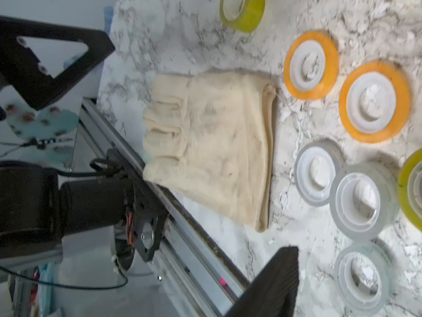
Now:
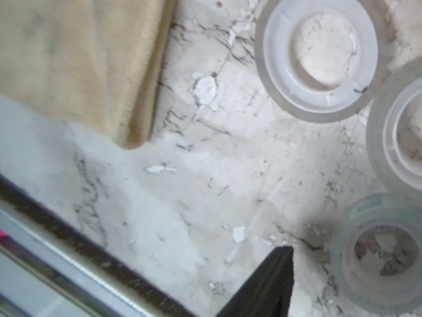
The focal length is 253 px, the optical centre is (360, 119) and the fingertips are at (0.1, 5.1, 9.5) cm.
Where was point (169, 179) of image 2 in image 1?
[274, 247]
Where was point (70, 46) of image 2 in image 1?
[242, 193]
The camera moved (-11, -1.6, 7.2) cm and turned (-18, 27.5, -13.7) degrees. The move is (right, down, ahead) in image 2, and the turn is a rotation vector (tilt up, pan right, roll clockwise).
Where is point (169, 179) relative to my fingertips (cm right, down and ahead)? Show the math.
Match in image 1: (274, 247)
Lens distortion: small
With the camera's turn undone = (274, 247) rotated by (18, -27.5, 13.7) degrees = (88, 140)
Disparity in x = 88 - 169 = -81 px
Pixels from centre = 88 - 360 = -272 px
Depth = (focal length * move right - pixels from centre * move ahead) / disparity = (253 * (-11) - (-272) * 7.2) / (-81) = (-2783 - (-1958.4)) / (-81) = -824.6 / (-81) = 10.2 cm
Right of the camera ~ -7.8 cm
Down from the camera ~ 2.2 cm
Offset = (right, down, depth) - fingertips = (-7.8, 2.2, 10.2) - (0.1, 5.1, 9.5) = (-7.9, -2.9, 0.7) cm
Between the fingers? no
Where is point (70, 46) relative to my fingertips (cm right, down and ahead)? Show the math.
Match in image 1: (242, 193)
Lens distortion: small
With the camera's turn undone = (242, 193) rotated by (18, -27.5, 13.7) degrees = (26, 64)
Disparity in x = 26 - 70 = -44 px
Pixels from centre = 26 - 360 = -334 px
Depth = (focal length * move right - pixels from centre * move ahead) / disparity = (253 * (-11) - (-334) * 7.2) / (-44) = (-2783 - (-2404.8)) / (-44) = -378.2 / (-44) = 8.6 cm
Right of the camera ~ -10.0 cm
Down from the camera ~ -2.3 cm
Offset = (right, down, depth) - fingertips = (-10.0, -2.3, 8.6) - (0.1, 5.1, 9.5) = (-10.1, -7.4, -0.9) cm
Between the fingers? no
